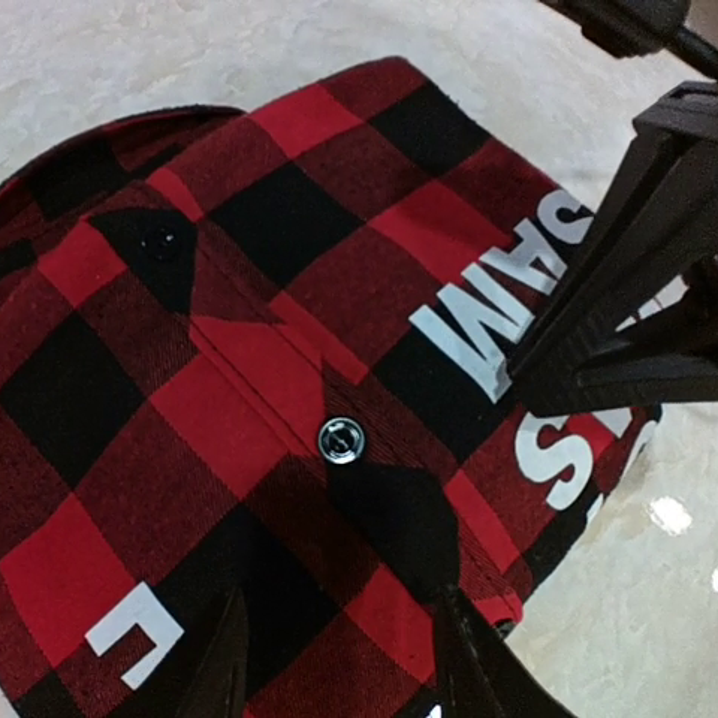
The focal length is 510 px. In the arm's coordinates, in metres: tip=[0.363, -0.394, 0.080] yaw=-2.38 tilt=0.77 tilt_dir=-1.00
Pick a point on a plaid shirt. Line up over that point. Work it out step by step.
Plaid shirt: pixel (198, 283)
Where the gripper would land: (321, 595)
Offset right in the picture ~ -0.037 m
Offset up in the picture ~ 0.086 m
Picture right, in the arm's axes = (cos(yaw), sin(yaw)) = (cos(-2.38), sin(-2.38)) = (-0.724, -0.690)
Picture up, in the arm's axes = (-sin(yaw), cos(yaw)) = (0.690, -0.724)
Move = offset right * picture right + offset up * picture up = -0.037 * (-0.724, -0.690) + 0.086 * (0.690, -0.724) = (0.086, -0.037) m
New position = tip + move = (0.363, -0.394) + (0.086, -0.037) = (0.449, -0.431) m
Distance to move = sqrt(0.086**2 + (-0.037)**2) = 0.094 m
Lined up before moving (within 0.02 m)? 0.094 >= 0.02, so no
